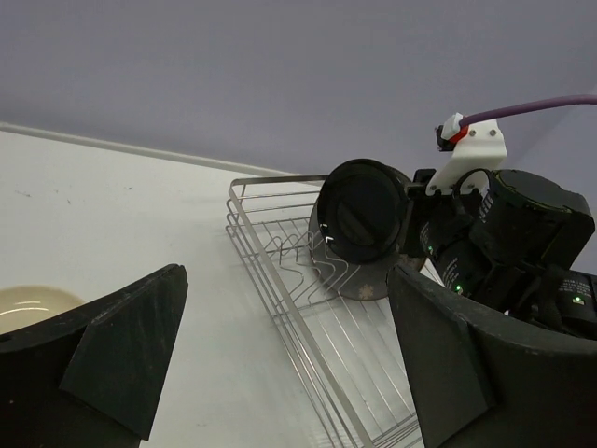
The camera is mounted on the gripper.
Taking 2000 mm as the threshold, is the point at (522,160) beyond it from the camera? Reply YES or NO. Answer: NO
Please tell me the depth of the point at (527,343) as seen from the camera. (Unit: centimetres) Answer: 6.6 cm from the camera.
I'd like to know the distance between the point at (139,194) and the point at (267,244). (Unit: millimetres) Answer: About 220 mm, straight-line.
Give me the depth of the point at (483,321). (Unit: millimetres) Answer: Depth: 85 mm.
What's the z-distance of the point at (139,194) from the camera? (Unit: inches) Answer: Looks like 22.8 in.
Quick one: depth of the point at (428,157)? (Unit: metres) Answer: Approximately 0.867 m.
